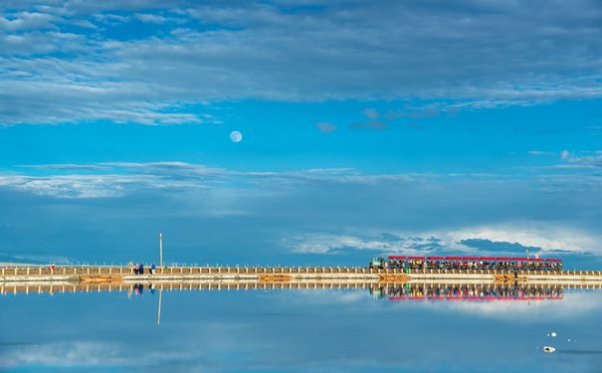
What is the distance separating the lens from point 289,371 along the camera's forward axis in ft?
197

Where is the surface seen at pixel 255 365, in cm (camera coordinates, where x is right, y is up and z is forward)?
(-325, -1272, 6238)

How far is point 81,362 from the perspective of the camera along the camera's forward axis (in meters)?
62.6

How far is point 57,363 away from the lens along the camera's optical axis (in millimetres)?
62031

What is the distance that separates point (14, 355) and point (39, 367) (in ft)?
20.1

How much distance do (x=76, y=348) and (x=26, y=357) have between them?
21.6ft

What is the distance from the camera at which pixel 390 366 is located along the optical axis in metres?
63.1

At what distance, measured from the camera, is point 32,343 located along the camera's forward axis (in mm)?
73000

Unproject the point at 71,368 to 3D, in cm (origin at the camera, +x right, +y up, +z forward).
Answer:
(-1566, -1241, 5984)

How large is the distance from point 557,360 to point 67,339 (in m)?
41.2

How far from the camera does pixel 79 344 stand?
73.1 meters

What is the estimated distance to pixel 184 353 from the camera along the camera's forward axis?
221 feet

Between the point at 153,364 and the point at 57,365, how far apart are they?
261 inches

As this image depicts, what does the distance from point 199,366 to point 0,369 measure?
13.2 metres

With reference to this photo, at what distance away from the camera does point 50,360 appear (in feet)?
208

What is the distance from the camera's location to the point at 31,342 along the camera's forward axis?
242 ft

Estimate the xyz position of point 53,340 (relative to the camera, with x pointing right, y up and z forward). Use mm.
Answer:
(-21443, -13348, 76000)
